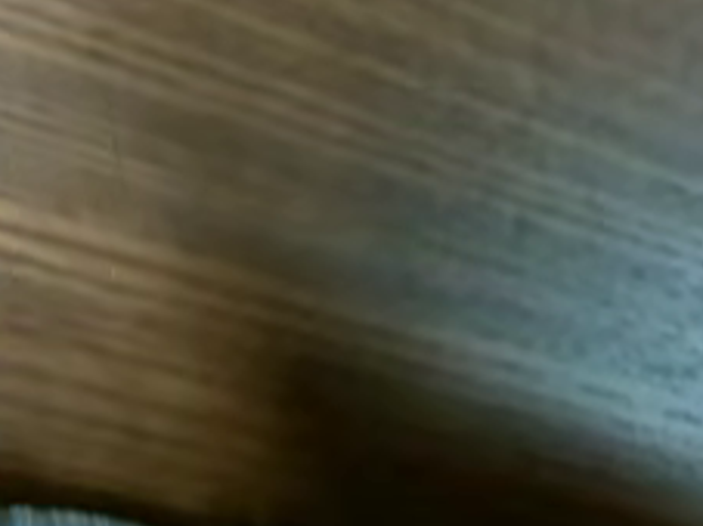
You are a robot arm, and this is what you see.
I need to know which is nearer the camera, point (537, 453) or point (131, 227). Return JSON.

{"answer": "point (131, 227)"}

I need to know which is nearer the camera, point (549, 403) or point (82, 47). Return JSON.

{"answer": "point (82, 47)"}

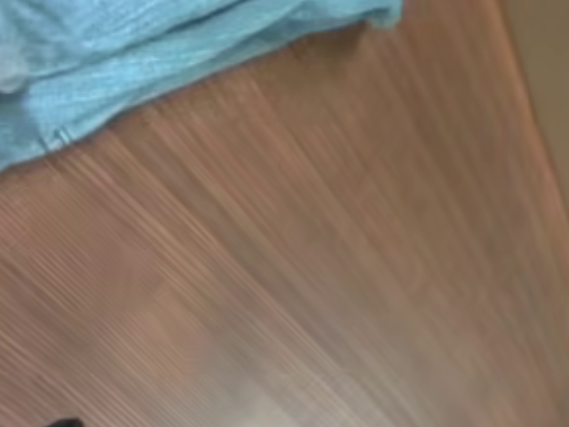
I need to know which is nearer the camera, point (10, 213) or point (246, 162). Return JSON.

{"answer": "point (10, 213)"}

I need to know which is nearer the camera, point (400, 94) or point (131, 371). Return JSON.

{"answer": "point (131, 371)"}

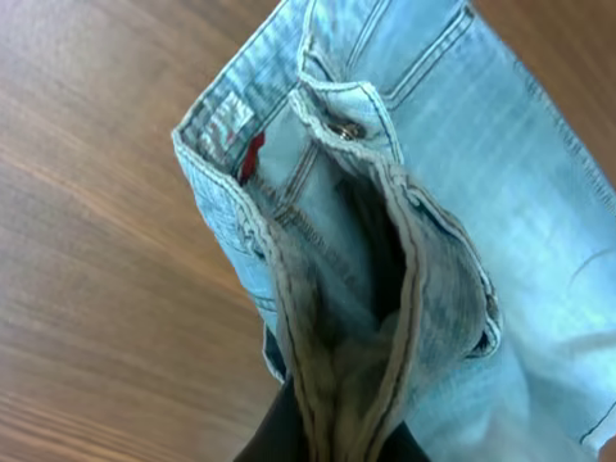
I need to know which is nearer the camera, point (3, 288) or point (493, 77). Return JSON.

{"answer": "point (3, 288)"}

